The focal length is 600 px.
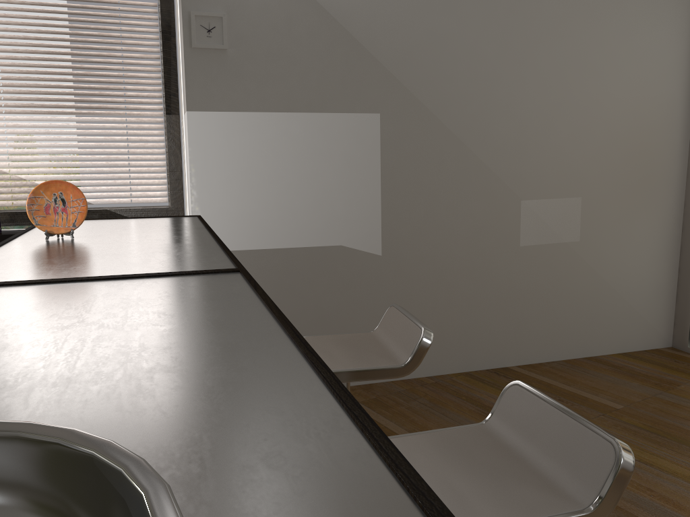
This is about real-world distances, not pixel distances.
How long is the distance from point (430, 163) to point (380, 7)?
94cm

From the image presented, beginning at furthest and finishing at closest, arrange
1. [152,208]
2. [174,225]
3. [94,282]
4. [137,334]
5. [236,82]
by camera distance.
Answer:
[152,208] > [236,82] > [174,225] > [94,282] > [137,334]

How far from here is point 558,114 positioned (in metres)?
3.85

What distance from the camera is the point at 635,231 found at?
4.18 metres

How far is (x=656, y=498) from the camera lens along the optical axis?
2.46 meters

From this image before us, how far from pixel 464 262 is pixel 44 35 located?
12898mm

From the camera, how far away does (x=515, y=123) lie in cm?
377

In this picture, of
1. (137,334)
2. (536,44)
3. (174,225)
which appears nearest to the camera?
(137,334)

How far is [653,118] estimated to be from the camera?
4.08 m

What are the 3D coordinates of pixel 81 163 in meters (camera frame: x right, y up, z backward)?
(-1.47, 0.53, -3.34)

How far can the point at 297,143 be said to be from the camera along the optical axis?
337cm

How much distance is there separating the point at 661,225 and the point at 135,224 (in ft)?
11.8

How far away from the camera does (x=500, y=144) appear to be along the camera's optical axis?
376 centimetres

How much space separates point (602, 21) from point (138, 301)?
12.4 ft

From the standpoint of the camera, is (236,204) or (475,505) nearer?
(475,505)

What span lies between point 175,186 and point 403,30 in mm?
1600

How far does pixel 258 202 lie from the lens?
3354 millimetres

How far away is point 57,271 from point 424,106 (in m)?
2.63

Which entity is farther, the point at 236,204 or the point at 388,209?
the point at 388,209

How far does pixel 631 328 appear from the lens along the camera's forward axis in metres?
4.30

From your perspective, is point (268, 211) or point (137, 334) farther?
point (268, 211)

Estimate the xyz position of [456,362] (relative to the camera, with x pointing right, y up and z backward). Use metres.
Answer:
(0.73, -0.68, -3.90)

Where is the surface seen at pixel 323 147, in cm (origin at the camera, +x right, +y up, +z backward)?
(-12, 63, -342)
